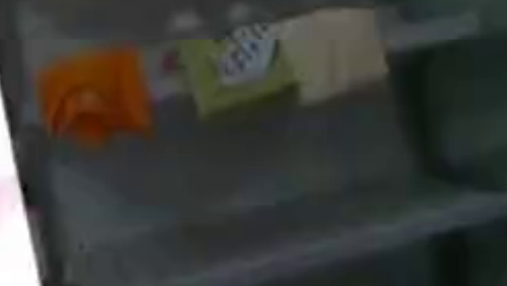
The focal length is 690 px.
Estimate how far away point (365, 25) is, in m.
1.277
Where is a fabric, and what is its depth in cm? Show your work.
Position in the image: (224, 90)
Endpoints: (187, 81), (280, 53)
Size in the image = sqrt((280 - 187)^2 + (81 - 53)^2) = 97 px
Real size: about 17.8 cm
Distance = focal length * real size / size in the image = 690 * 17.8 / 97 = 126.6 cm
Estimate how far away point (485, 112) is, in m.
1.413
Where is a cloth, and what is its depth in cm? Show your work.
Position in the image: (96, 104)
Endpoints: (41, 113), (145, 86)
Size in the image = sqrt((145 - 41)^2 + (113 - 86)^2) = 107 px
Real size: about 18.4 cm
Distance = focal length * real size / size in the image = 690 * 18.4 / 107 = 118.7 cm
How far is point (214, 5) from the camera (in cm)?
162.1
